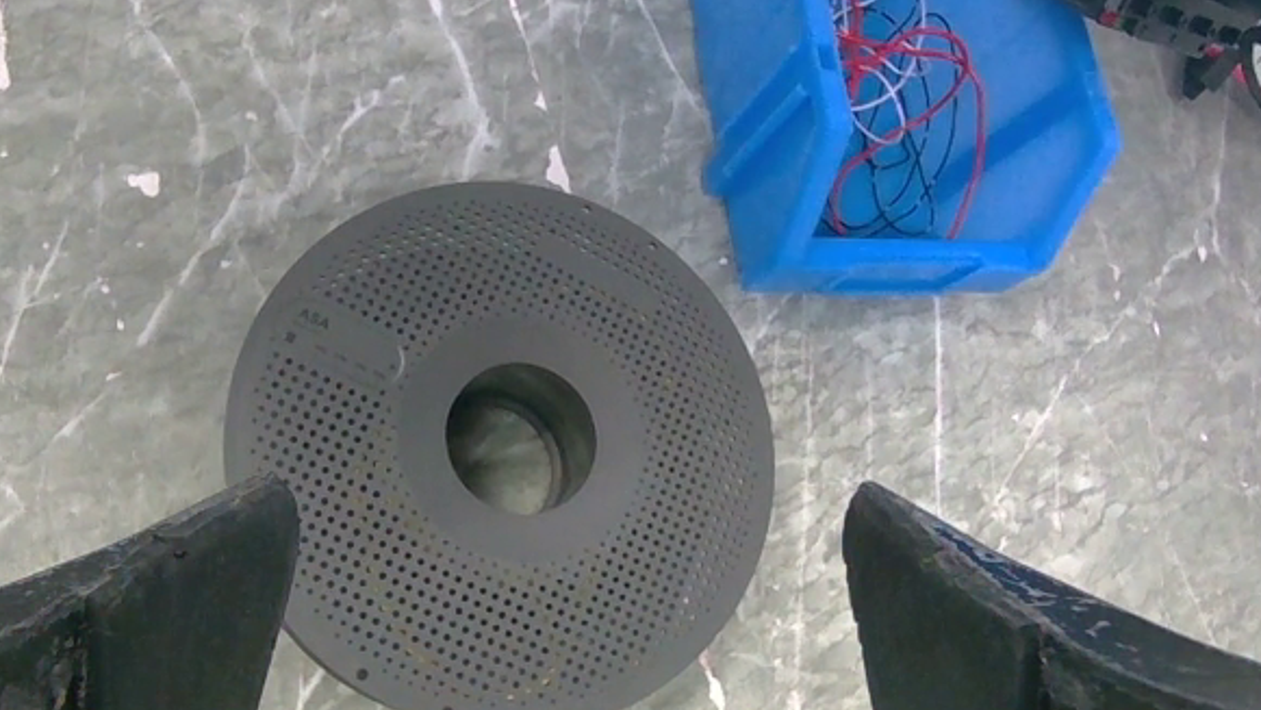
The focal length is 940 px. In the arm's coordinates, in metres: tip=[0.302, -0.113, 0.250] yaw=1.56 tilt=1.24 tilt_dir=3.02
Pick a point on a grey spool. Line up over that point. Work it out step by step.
Grey spool: at (508, 617)
Spot straight below the gripper: (413, 603)
Offset right in the picture ≈ 0.032 m
Offset up in the picture ≈ -0.004 m
Picture right, in the arm's axes = (cos(yaw), sin(yaw)) = (cos(1.56), sin(1.56)) = (0.011, 1.000)
Picture up, in the arm's axes = (-sin(yaw), cos(yaw)) = (-1.000, 0.011)
Move = offset right × picture right + offset up × picture up = 0.032 × (0.011, 1.000) + (-0.004) × (-1.000, 0.011) = (0.004, 0.032) m
Target = tip + move = (0.302, -0.113) + (0.004, 0.032) = (0.306, -0.081) m
Distance to move = √(0.004² + 0.032²) = 0.032 m
Lined up already (within 0.02 m)? 0.032 ≥ 0.02, so no
